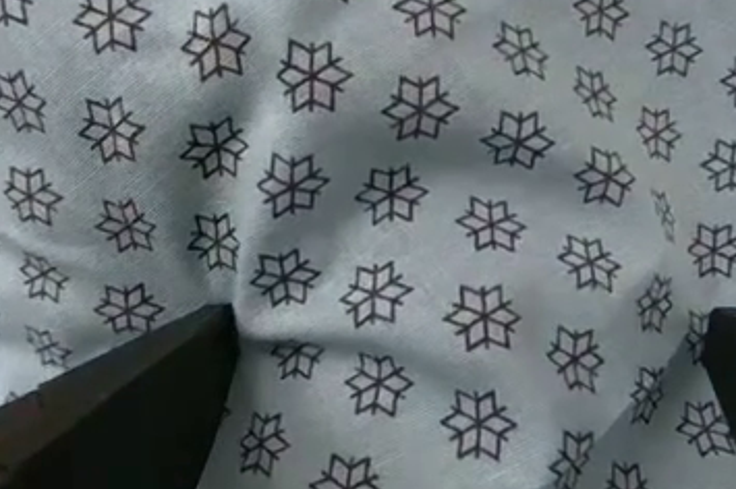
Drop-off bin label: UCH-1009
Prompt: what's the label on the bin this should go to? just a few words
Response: bin UCH-1009

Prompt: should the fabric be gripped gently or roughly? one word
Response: Gently

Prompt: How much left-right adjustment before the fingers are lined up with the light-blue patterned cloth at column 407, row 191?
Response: left 11 mm

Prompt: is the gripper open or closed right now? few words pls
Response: open, jaws wide apart

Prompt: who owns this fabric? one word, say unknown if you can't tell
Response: Unknown

